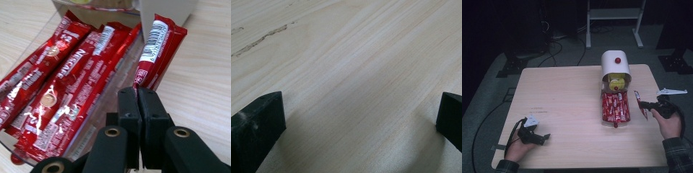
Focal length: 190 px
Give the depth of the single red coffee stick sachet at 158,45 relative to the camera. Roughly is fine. 4 inches
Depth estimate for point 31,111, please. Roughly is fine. 7 inches
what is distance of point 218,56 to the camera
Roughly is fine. 9 inches
